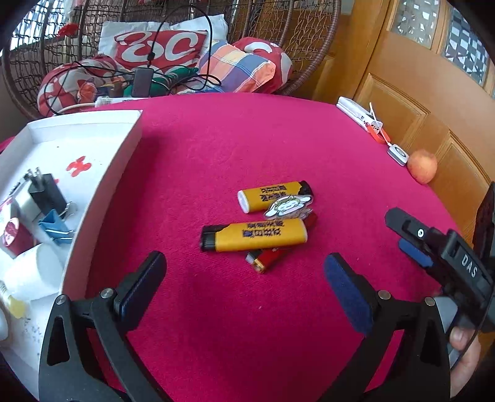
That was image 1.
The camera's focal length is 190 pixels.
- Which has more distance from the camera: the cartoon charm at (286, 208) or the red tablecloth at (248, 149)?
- the red tablecloth
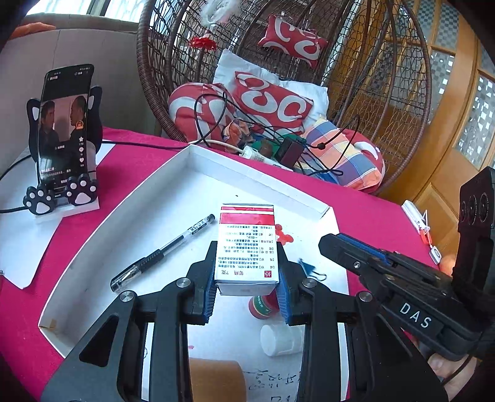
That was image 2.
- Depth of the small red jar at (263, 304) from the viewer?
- It's about 5.9 inches away.
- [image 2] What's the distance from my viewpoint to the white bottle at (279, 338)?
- That's 4.8 inches.
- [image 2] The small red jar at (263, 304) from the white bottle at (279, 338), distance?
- 1.4 inches
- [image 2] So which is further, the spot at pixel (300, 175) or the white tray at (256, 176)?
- The more distant is the spot at pixel (300, 175).
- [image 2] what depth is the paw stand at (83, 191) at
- About 6.0 inches from the camera.
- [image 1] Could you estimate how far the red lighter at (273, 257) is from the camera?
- About 5.4 inches from the camera.
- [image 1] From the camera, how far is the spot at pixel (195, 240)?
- The depth is 5.8 inches.
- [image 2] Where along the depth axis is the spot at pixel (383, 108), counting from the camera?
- Its depth is about 23.7 inches.
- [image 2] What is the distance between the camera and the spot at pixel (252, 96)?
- The spot at pixel (252, 96) sits about 26.2 inches away.
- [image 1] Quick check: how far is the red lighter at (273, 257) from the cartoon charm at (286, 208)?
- Approximately 1.7 inches.
